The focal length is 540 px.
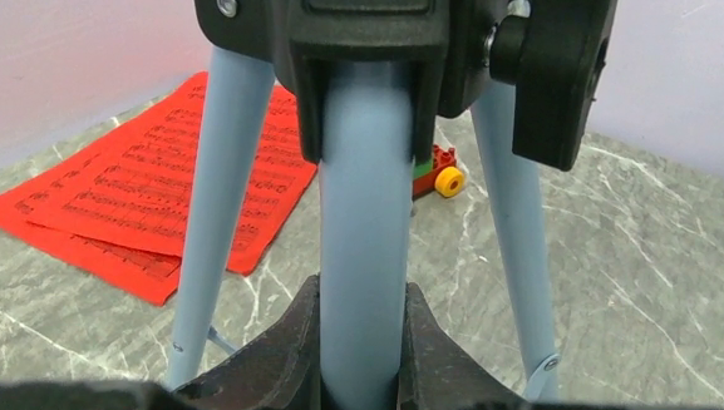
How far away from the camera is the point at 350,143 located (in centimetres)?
8.7

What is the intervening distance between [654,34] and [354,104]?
57.5 cm

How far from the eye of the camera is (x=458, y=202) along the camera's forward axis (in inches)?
19.95

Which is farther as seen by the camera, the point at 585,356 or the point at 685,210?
the point at 685,210

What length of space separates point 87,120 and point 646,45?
59.7 centimetres

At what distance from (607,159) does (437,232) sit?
228mm

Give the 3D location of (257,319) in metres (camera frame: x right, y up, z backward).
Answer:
(-0.077, -0.085, -0.403)

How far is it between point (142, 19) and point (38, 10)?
0.11m

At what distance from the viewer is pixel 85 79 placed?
1.893 ft

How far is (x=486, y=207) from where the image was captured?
50.2cm

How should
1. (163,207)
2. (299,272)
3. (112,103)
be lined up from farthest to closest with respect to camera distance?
(112,103), (163,207), (299,272)

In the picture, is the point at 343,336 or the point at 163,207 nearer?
the point at 343,336

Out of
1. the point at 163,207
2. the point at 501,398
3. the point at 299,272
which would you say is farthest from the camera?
the point at 163,207

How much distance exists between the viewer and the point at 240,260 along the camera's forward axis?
17.47 inches

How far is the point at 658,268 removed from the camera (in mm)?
445

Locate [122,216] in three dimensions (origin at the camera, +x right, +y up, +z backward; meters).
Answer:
(-0.208, -0.010, -0.483)

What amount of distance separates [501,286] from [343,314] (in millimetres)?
359

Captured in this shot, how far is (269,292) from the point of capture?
0.42m

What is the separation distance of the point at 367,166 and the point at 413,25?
2.2 centimetres

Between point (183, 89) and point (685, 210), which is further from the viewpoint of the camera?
point (183, 89)

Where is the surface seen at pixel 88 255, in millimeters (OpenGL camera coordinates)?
(-221, -41, -448)

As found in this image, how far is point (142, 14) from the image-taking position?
1.962 feet

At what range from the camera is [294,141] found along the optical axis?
576mm
